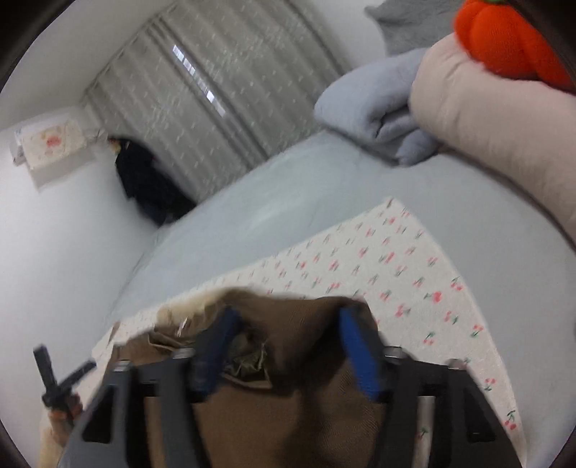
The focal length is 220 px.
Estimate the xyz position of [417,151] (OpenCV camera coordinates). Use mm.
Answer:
(278, -215, 383)

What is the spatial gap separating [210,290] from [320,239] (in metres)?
0.254

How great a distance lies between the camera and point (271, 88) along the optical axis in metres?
1.651

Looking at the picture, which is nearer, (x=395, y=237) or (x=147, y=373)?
(x=147, y=373)

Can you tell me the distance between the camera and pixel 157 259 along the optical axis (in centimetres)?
89.2

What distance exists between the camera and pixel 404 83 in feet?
1.119

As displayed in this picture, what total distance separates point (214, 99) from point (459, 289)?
2.223m

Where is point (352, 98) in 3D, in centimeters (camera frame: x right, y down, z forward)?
(17.2, -40.8, 47.3)

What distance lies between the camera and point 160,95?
4.885ft

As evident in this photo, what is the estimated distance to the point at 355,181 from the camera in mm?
479

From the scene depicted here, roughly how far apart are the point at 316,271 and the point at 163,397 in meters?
0.288

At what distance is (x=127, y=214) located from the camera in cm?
176.5

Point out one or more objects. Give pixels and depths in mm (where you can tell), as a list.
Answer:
- cherry-print cloth (396, 266): 252 mm
- garment (288, 414)

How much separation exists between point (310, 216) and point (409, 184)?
21.6 cm

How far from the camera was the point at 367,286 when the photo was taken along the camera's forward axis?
0.258 metres

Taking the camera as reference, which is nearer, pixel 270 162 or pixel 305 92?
pixel 270 162

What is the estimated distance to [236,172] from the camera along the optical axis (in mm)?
2106

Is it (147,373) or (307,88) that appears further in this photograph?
(307,88)
